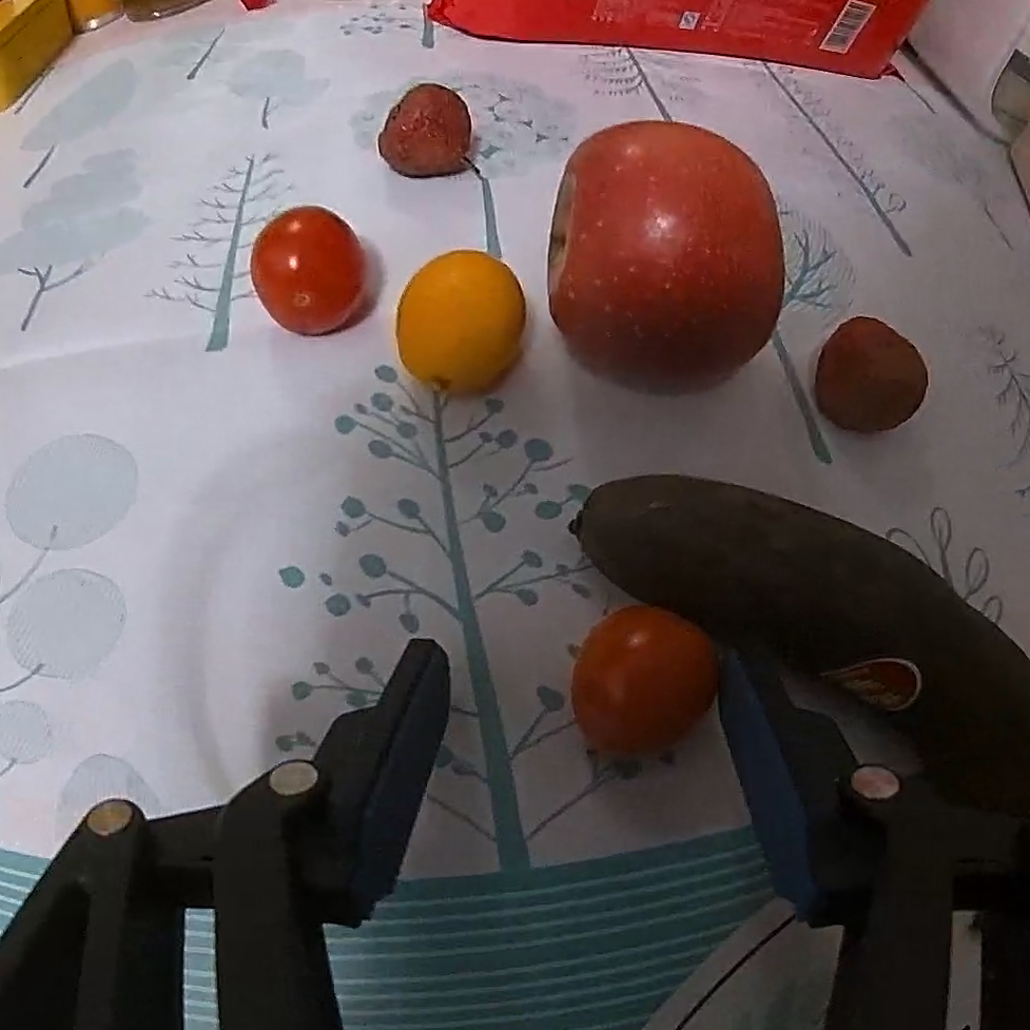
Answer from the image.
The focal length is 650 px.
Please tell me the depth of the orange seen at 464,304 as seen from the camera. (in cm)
14.2
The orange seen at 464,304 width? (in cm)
3.0
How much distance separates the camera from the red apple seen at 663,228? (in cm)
12.5
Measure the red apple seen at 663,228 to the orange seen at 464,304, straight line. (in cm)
4.8
